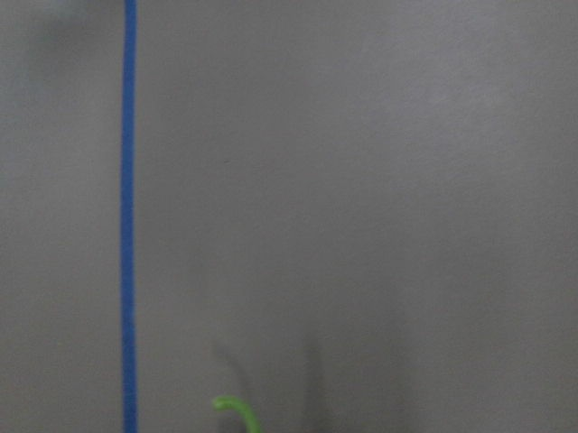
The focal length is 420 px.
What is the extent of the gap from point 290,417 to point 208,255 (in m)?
0.111

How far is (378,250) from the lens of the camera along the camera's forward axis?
0.253 m

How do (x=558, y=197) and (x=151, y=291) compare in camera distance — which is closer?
(x=558, y=197)

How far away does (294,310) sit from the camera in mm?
258

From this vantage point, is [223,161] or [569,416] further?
[223,161]

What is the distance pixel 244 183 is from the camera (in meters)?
0.278

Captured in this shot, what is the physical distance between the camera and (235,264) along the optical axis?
0.270 meters

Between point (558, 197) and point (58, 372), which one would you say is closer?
point (558, 197)

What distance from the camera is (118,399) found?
0.888 feet

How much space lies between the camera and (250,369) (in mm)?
257

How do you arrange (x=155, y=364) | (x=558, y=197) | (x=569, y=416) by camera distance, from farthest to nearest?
1. (x=155, y=364)
2. (x=558, y=197)
3. (x=569, y=416)

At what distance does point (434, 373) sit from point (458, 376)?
1.3 centimetres

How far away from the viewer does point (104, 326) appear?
28.3cm

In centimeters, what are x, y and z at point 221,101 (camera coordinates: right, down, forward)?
(-4.8, -8.1, 29.6)

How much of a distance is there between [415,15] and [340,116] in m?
0.086

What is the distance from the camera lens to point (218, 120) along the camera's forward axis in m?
0.293

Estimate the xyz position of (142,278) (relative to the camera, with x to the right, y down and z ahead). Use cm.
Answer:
(-10.0, 4.3, 28.2)

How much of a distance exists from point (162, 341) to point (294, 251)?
0.346 ft

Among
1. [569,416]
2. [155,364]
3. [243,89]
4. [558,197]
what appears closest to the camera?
[569,416]

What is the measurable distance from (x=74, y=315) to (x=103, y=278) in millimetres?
32

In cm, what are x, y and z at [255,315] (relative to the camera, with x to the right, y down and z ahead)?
(-2.1, 6.3, 26.3)

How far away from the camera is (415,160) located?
0.852ft

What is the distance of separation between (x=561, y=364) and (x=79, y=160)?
1.114 feet
